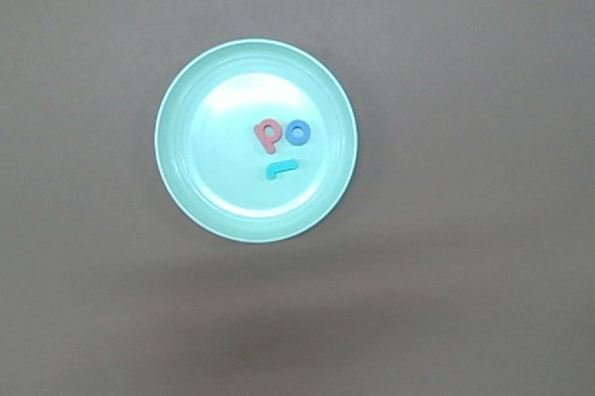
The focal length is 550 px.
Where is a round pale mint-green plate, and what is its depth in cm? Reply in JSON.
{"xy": [249, 187], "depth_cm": 55.5}
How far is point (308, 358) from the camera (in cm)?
59.3
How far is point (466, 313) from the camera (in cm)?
58.6
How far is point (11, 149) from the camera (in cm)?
55.7
